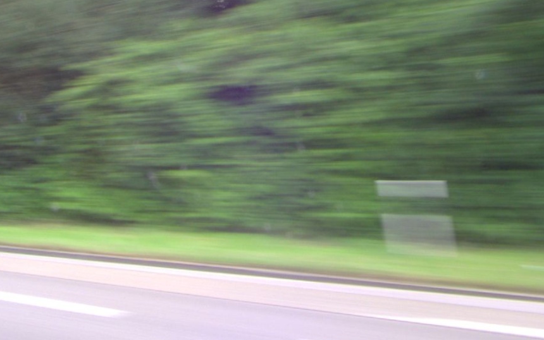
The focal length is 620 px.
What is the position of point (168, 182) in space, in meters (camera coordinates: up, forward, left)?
(-0.28, 13.55, 2.28)

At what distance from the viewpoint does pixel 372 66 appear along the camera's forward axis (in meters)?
11.8

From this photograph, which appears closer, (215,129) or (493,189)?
(493,189)

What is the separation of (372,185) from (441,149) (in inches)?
52.5

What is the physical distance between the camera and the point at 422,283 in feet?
26.5

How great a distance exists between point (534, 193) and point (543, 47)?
224 cm

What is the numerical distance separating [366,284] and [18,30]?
11686 mm

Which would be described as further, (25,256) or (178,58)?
(178,58)

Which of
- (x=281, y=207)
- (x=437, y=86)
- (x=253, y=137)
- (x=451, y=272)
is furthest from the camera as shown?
(x=253, y=137)

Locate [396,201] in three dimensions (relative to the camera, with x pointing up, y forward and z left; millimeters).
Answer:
(-534, 10987, -2172)

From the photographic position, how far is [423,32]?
12328 millimetres

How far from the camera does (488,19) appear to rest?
1065 centimetres

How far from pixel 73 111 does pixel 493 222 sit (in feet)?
33.5

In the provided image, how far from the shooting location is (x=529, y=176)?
10.1 meters

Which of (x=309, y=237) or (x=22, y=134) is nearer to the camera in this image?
(x=309, y=237)

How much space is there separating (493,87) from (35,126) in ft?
37.4

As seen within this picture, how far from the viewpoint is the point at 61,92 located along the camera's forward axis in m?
16.0

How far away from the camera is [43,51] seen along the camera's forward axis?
15.3 metres

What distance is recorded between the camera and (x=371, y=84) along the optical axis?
452 inches

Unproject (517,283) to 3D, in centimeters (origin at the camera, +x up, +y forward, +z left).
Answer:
(-132, 765, -295)

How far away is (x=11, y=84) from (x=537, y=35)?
15293 mm

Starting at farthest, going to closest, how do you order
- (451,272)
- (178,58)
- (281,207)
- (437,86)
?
(178,58), (281,207), (437,86), (451,272)

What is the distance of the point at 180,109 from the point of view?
1300cm
